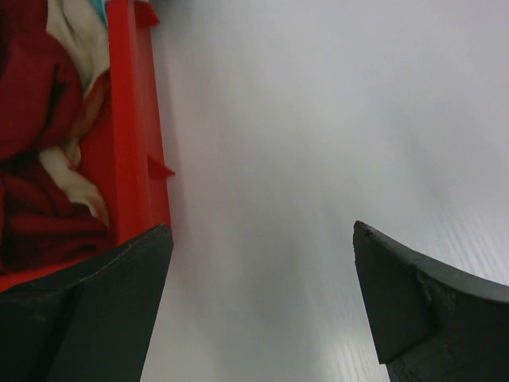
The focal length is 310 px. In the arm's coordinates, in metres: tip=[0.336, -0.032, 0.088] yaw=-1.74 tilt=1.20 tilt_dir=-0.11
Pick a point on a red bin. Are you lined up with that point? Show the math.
Red bin: at (131, 118)
Where the gripper would land if lowered straight down: (279, 251)
Offset right in the image ≈ -0.071 m
Offset up in the image ≈ 0.064 m
Image right, in the arm's axes = (cos(yaw), sin(yaw)) = (cos(-1.74), sin(-1.74)) = (-0.168, -0.986)
Image up, in the arm's axes = (-sin(yaw), cos(yaw)) = (0.986, -0.168)
Move = offset right × image right + offset up × image up = -0.071 × (-0.168, -0.986) + 0.064 × (0.986, -0.168) = (0.075, 0.059) m
Goal = tip + move = (0.336, -0.032) + (0.075, 0.059) = (0.411, 0.027) m
Distance to move = √(0.075² + 0.059²) = 0.095 m
Lined up (within 0.02 m)? 0.095 ≥ 0.02, so no
